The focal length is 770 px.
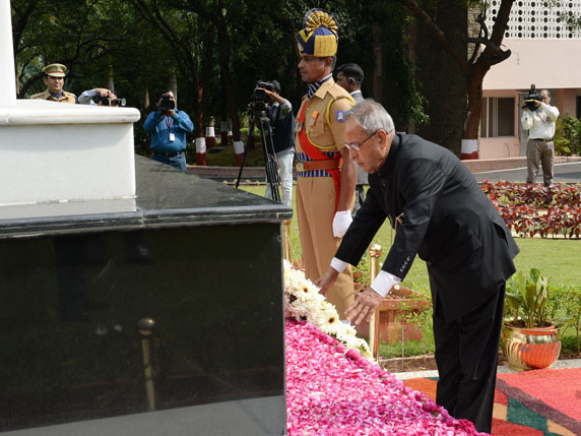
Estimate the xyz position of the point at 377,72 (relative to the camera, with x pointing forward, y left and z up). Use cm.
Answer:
(2596, -293, 490)

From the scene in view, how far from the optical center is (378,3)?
23629 millimetres

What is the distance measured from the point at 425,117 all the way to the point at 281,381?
69.8 ft

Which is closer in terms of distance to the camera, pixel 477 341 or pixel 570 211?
pixel 477 341

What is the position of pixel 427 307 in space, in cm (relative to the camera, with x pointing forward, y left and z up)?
(501, -89, -58)

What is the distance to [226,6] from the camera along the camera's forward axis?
955 inches

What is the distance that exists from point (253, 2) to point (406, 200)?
20209 millimetres

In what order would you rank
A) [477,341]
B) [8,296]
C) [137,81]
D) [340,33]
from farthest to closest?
[137,81] → [340,33] → [477,341] → [8,296]

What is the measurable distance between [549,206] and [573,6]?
696 inches

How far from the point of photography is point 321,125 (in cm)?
485

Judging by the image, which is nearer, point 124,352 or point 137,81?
point 124,352

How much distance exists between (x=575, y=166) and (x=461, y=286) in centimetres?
2055

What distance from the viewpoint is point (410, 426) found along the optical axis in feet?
8.41

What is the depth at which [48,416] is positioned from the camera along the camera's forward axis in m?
2.15

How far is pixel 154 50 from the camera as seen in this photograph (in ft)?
92.7

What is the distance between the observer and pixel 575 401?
157 inches

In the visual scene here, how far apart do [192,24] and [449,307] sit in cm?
2655

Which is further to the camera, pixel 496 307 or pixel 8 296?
pixel 496 307

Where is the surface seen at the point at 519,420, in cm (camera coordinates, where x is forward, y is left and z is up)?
(376, -112, -99)

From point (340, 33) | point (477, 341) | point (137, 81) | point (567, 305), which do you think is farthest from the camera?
point (137, 81)

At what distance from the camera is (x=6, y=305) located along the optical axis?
6.73 feet

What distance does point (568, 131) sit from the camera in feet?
82.6

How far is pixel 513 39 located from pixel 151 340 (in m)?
24.2
